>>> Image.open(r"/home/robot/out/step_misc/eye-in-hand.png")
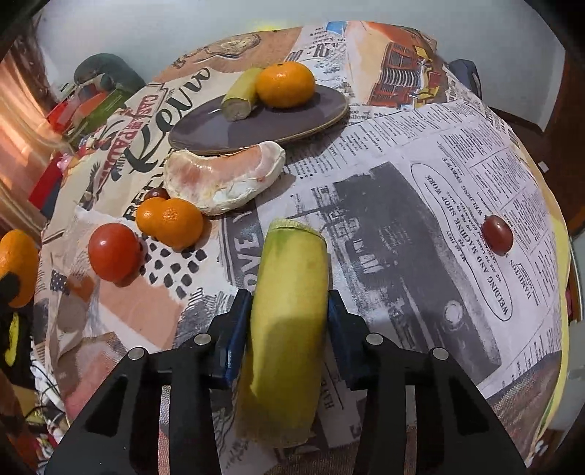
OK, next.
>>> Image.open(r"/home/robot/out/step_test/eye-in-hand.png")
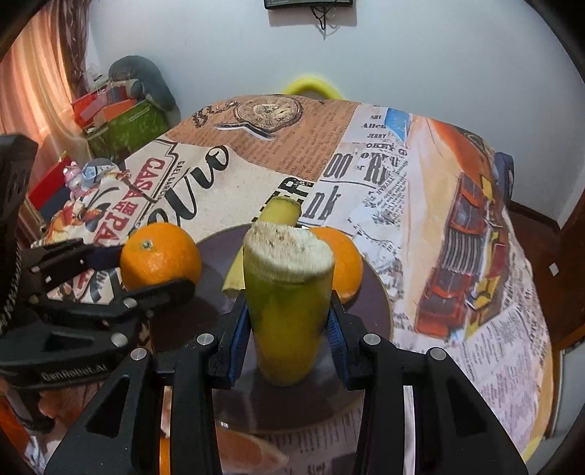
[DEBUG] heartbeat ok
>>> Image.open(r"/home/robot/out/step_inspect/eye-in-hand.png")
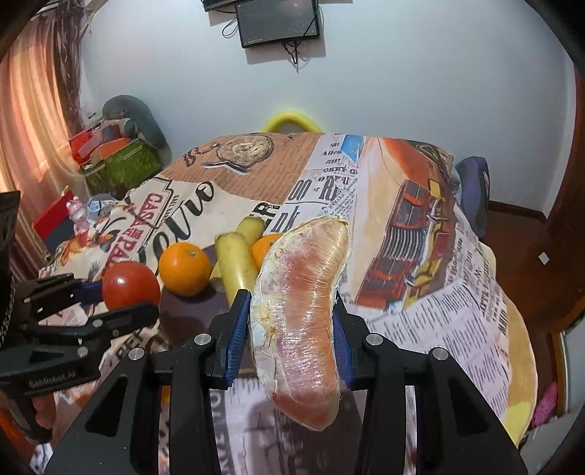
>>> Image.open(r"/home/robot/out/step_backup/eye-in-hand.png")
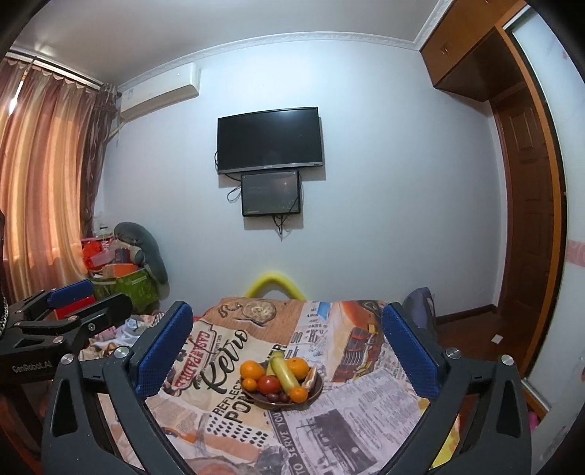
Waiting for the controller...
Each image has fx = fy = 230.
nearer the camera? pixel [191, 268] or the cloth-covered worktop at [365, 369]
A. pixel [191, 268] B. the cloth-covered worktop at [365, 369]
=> B
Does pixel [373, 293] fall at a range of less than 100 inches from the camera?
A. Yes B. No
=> A
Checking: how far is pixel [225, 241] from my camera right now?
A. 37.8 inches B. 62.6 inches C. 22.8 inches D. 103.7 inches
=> B
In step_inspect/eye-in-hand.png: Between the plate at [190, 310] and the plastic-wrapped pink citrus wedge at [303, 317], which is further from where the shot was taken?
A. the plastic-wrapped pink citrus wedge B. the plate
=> B
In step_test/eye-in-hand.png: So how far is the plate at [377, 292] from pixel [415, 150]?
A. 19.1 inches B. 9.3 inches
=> B
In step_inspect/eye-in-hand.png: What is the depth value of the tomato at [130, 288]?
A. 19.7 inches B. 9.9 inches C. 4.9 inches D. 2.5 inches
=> C
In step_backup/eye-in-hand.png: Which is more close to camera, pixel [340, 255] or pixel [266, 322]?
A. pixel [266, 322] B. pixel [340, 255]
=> A
